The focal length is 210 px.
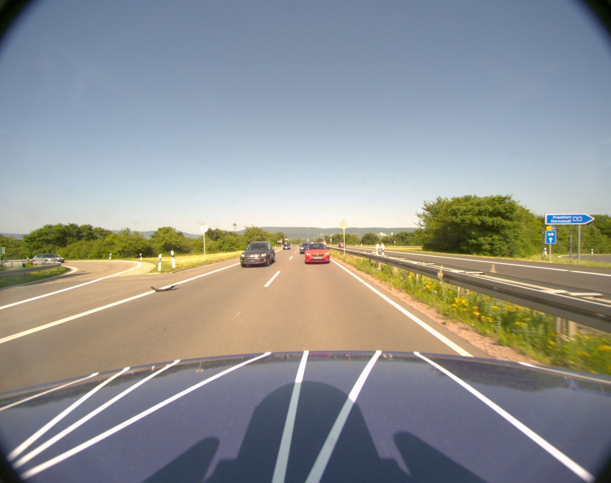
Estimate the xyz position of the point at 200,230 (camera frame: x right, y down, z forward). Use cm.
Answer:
(-910, -112, 1834)

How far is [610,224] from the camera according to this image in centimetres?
4828

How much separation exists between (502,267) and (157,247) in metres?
62.9

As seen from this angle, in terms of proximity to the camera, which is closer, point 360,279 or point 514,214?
point 360,279

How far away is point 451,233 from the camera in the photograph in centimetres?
2916

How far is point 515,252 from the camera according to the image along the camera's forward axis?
2257cm

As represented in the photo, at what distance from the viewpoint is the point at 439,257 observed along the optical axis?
20861 mm

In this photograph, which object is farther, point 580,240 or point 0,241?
point 0,241

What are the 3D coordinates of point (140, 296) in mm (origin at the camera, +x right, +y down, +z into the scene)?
(-5730, 1800, 7398)

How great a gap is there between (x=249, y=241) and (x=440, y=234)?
55467 mm

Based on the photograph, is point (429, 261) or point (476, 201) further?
point (476, 201)

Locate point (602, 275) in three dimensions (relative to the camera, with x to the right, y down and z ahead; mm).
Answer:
(13399, 1435, 9722)

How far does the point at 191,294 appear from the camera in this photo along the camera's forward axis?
287 inches

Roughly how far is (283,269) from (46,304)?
31.1 feet

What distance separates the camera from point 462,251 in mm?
26495

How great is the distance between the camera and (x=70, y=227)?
5732 centimetres

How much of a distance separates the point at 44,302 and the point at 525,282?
17.8 metres

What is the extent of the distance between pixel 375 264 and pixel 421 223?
3902 centimetres

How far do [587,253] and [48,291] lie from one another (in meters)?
77.1

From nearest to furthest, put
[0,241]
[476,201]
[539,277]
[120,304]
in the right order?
[120,304], [539,277], [476,201], [0,241]

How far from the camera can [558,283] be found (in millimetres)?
8336

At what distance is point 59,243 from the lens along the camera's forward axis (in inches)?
2190

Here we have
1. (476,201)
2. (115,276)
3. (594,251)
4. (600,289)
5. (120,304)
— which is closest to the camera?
(120,304)
